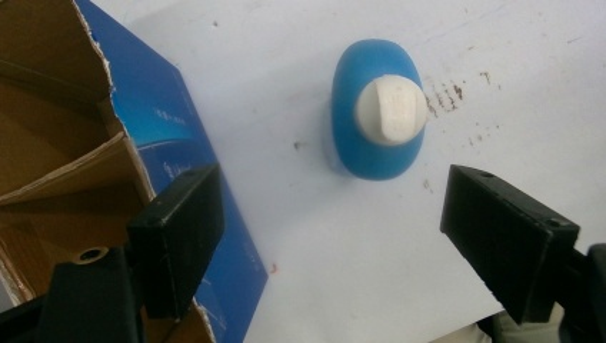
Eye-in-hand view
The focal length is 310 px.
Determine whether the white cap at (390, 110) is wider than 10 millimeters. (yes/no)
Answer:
Yes.
